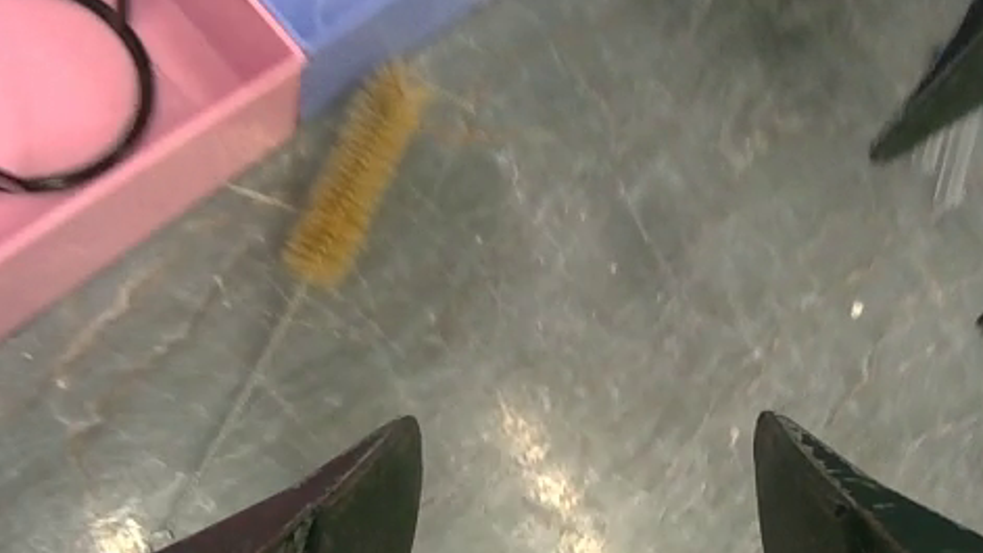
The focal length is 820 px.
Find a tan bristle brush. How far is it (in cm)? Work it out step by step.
Pixel: (382, 122)
Opposite edges: (327, 160), (387, 189)
Apparent span = √((387 - 327)² + (189 - 160)²) = 67 px
Physical span ≈ 2.6 cm
Distance = focal length · physical span / apparent span = 820 · 2.6 / 67 = 31.8 cm
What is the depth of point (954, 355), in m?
0.44
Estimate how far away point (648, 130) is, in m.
0.39
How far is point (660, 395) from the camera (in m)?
0.37
